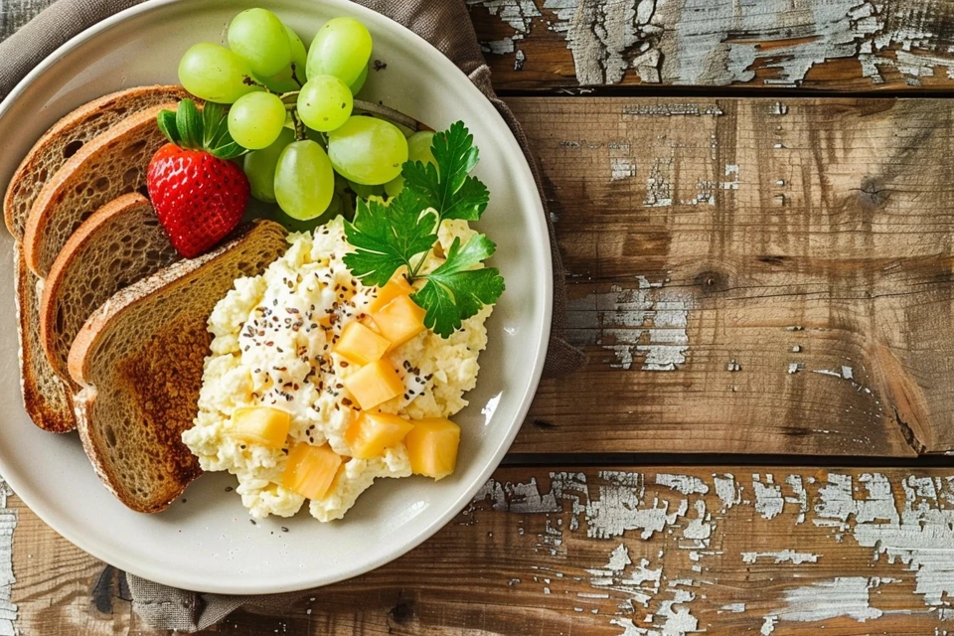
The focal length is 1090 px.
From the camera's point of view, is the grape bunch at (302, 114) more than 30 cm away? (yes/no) yes
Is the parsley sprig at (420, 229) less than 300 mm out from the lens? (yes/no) no
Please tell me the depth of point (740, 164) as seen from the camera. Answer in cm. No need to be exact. 47 cm
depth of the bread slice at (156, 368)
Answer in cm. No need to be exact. 43 cm
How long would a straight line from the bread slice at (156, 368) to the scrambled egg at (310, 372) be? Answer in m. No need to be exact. 0.07 m
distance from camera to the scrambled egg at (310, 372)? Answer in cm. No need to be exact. 41 cm
